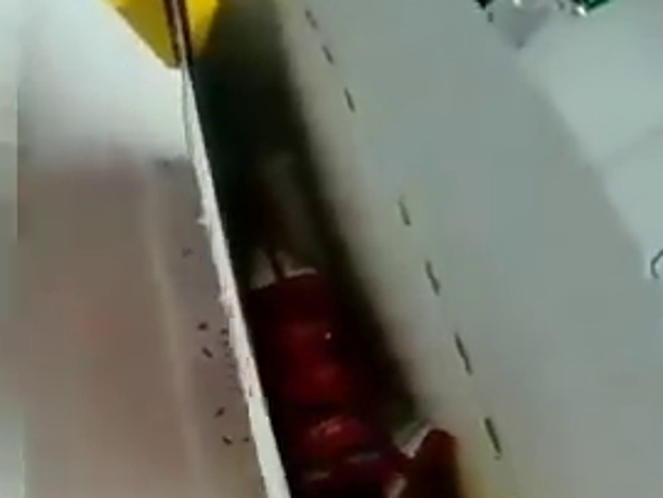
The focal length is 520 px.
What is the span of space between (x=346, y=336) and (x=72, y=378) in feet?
0.323

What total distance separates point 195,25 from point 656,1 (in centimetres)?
274.6

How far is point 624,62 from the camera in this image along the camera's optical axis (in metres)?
2.088

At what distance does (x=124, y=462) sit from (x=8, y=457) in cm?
4.5

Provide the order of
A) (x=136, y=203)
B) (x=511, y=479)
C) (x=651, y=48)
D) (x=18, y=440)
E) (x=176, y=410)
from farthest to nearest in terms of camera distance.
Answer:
(x=651, y=48) → (x=136, y=203) → (x=176, y=410) → (x=18, y=440) → (x=511, y=479)

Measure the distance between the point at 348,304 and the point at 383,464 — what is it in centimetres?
5.6

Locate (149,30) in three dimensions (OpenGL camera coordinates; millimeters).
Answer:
(-66, 82, -173)

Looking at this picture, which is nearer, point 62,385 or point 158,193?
point 62,385

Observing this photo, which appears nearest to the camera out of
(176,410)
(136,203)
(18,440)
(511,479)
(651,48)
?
(511,479)

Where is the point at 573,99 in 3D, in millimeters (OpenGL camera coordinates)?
(1153, 728, -2235)

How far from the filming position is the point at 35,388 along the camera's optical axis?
149mm

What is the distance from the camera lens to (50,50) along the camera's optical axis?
0.235 m

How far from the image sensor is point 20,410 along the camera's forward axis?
14.0cm

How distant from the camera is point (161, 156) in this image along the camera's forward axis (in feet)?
0.896

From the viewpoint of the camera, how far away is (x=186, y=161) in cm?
28.9

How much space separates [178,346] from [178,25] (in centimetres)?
13.2

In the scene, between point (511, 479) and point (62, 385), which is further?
point (62, 385)

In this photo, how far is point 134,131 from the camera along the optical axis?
26.3cm

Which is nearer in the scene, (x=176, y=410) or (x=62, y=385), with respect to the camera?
(x=62, y=385)

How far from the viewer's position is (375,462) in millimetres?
117

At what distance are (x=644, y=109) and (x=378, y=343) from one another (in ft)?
8.019

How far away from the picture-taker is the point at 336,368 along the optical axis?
13.8 cm

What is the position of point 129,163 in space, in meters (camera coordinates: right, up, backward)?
(-0.102, 0.044, -0.248)
